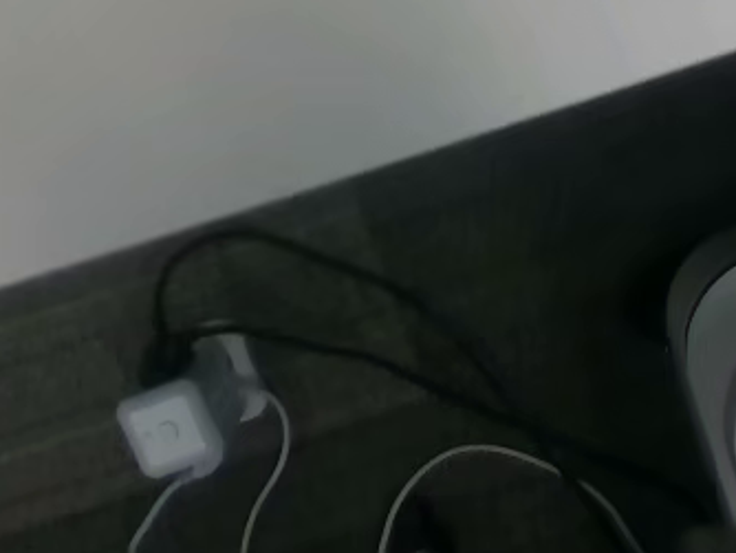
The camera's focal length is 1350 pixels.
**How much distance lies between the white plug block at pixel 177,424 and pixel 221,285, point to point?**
Around 0.26 meters.

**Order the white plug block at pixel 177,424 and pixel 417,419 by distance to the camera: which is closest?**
The closer one is the white plug block at pixel 177,424.

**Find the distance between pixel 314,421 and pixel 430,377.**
approx 0.16 meters

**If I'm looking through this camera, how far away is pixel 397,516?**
It's about 1.71 meters away.

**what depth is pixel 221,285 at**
The camera is 1.64 meters from pixel 221,285.

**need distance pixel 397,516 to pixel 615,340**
roughly 0.36 meters

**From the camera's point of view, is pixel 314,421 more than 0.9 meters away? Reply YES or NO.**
YES

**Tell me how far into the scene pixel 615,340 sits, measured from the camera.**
Around 1.61 meters.

